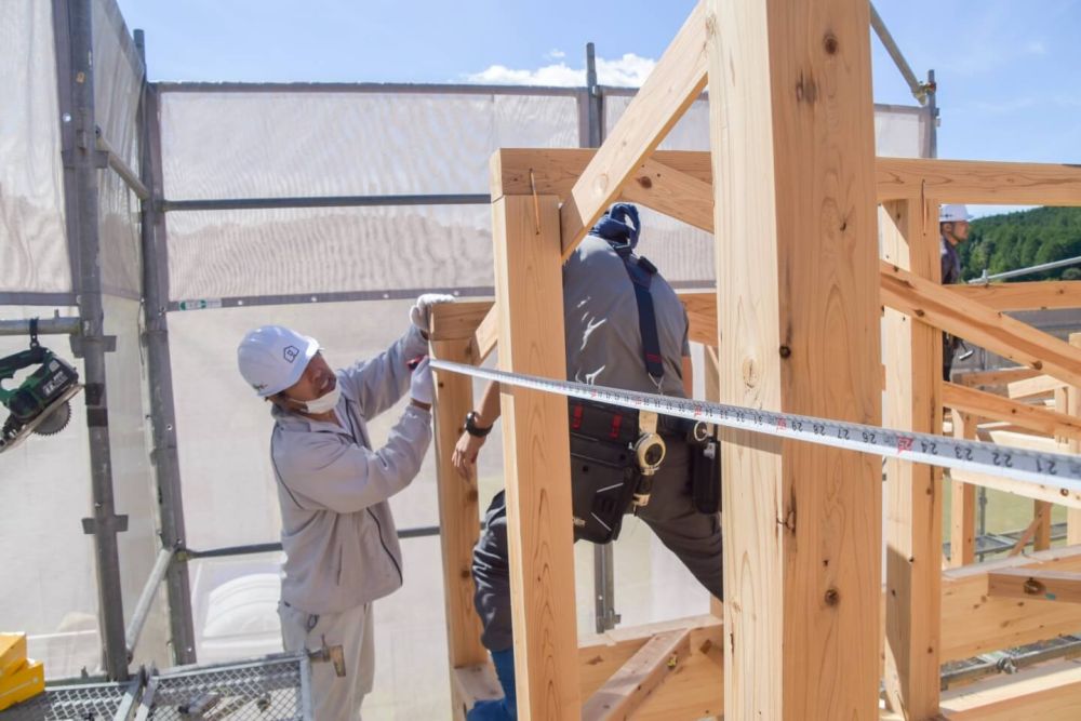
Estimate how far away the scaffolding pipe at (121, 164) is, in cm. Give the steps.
Edge pixels: (94, 130), (148, 198)
Physical size: about 38.5 cm
Size in the image = sqrt((148 - 94)^2 + (198 - 130)^2) = 87 px
Focal length: about 740 px
Distance from the camera = focal length * physical size / size in the image = 740 * 38.5 / 87 = 327.5 cm
